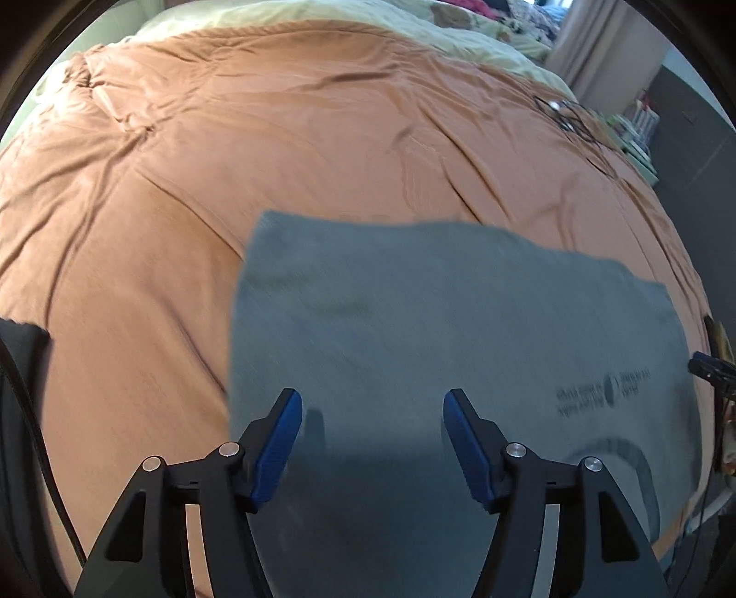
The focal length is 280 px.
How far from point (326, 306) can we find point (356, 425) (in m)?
0.069

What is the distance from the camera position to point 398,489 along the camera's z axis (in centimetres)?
12.9

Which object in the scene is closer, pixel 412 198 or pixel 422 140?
pixel 412 198

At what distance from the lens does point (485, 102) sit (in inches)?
14.46

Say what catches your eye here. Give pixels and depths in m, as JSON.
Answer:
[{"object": "orange bedspread", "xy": [276, 161], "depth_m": 0.231}, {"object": "grey cotton T-shirt", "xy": [414, 322], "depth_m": 0.169}, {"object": "orange-sheeted bed", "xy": [230, 161], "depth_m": 0.224}]

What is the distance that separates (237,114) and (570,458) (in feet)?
1.622

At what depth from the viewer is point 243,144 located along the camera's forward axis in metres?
0.238

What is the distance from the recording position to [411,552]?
114mm

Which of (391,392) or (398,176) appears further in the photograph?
(398,176)

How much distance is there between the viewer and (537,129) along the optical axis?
1.202 feet

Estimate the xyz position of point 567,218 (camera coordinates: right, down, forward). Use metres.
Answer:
(0.245, -0.123, 0.268)

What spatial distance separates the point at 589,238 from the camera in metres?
0.264

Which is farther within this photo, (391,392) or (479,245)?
(479,245)

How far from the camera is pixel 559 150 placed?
351mm

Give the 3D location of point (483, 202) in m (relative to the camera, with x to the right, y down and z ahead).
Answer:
(0.115, -0.116, 0.248)

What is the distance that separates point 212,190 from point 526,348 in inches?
11.14

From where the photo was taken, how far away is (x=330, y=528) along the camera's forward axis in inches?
4.53

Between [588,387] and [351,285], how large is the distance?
19.7cm
